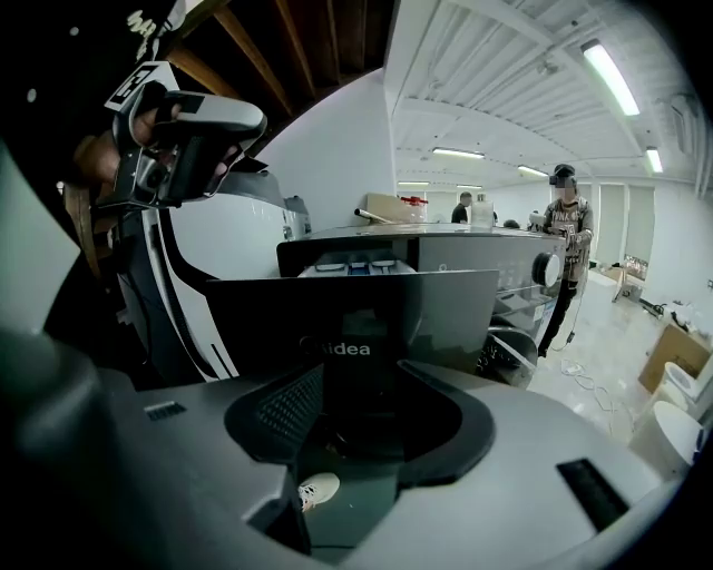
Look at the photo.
From the camera's viewpoint, is the spot at pixel (378, 184) closer in than the spot at pixel (455, 135)?
yes
Of the spot at pixel (406, 153) and the spot at pixel (306, 163), which one is farther from the camera?
The spot at pixel (406, 153) is further.
What's the range from the camera to the spot at pixel (433, 210)?
About 20.3 feet.
So how far away from us is the spot at pixel (330, 222) in this picture?
5.0 feet or so.
